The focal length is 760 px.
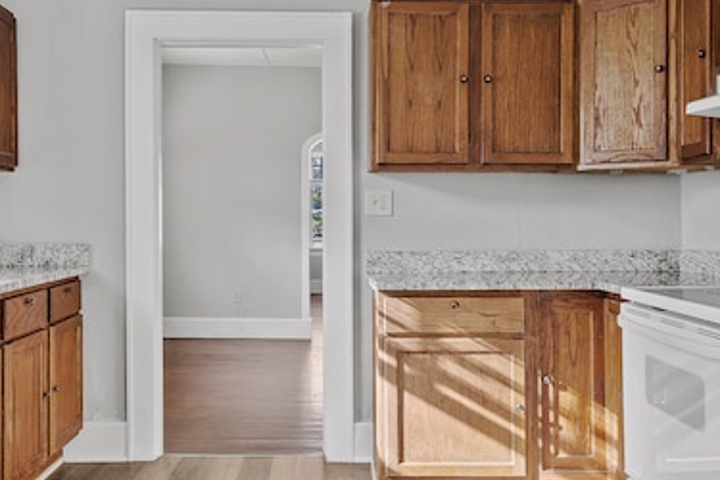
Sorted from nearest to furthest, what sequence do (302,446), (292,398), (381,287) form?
(381,287) → (302,446) → (292,398)

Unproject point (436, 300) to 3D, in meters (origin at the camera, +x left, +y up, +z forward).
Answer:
(-0.30, -0.23, 2.99)

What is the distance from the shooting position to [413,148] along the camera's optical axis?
3.19m

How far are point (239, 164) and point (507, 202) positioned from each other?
3.82 m

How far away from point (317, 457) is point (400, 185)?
51.5 inches

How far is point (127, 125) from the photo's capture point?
3434 mm

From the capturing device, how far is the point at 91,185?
3.47 m

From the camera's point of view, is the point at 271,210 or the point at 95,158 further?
the point at 271,210

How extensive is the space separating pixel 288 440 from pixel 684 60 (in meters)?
2.45

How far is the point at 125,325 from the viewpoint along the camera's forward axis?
3500 mm

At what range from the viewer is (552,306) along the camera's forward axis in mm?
3006

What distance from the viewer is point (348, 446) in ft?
11.5

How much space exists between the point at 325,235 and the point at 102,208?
3.38 ft

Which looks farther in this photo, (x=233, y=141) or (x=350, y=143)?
(x=233, y=141)

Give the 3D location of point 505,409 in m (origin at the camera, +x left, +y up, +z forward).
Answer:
(-0.56, -0.66, 2.99)

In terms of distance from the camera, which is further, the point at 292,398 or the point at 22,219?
the point at 292,398

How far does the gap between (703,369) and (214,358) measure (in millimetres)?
4342

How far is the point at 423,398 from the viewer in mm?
2987

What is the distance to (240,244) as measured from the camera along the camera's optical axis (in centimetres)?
689

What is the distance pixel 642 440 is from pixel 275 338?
463 cm

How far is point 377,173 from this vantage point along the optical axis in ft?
11.4

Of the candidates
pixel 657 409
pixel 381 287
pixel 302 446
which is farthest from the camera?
pixel 302 446

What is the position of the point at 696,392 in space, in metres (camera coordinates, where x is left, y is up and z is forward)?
(-0.92, -0.42, 2.14)
